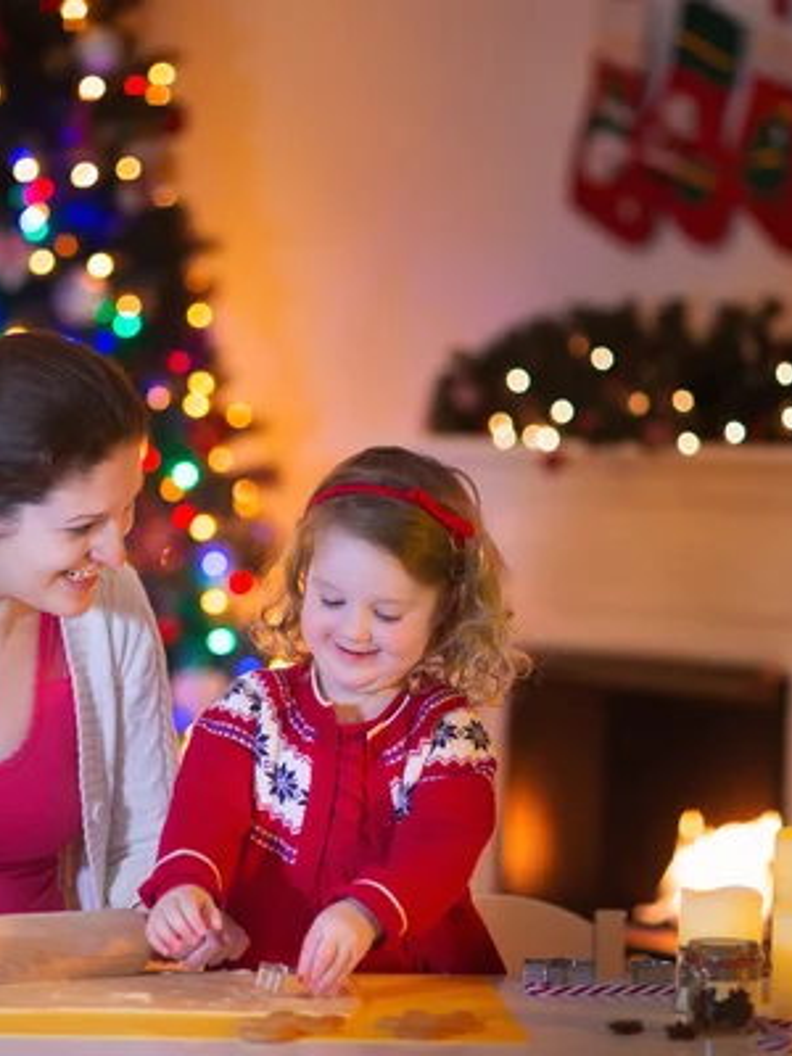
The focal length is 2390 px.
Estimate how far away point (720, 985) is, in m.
2.166
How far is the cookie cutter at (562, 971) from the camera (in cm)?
235.7
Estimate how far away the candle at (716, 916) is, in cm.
222.4
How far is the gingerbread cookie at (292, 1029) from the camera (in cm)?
209.8
